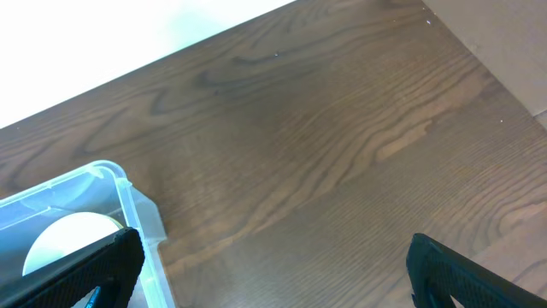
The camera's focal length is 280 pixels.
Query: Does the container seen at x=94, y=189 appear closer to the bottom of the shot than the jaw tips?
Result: No.
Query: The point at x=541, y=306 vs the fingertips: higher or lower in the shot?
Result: The point at x=541, y=306 is lower in the shot.
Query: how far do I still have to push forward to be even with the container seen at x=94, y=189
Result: Estimated 205mm.
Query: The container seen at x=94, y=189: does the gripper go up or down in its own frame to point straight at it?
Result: It's down.
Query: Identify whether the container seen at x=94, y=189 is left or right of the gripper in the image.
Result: From what I can see, left.
